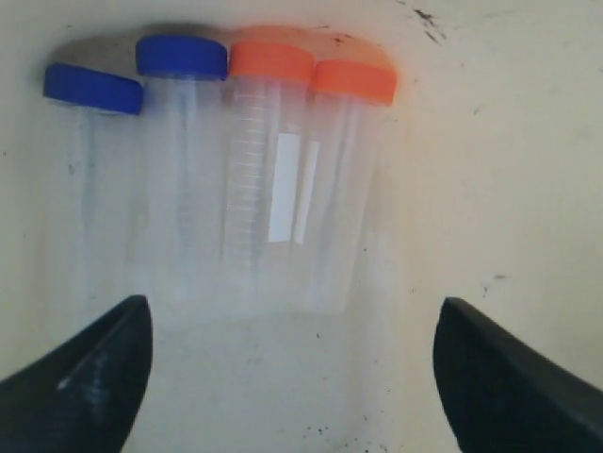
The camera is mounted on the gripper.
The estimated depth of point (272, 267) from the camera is 8 inches.
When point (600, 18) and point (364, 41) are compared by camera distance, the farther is point (364, 41).
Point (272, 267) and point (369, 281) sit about 2 inches from each other.
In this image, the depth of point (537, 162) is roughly 5 inches.
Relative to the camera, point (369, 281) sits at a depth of 9 inches.
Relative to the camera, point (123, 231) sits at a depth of 8 inches.
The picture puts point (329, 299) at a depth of 9 inches.
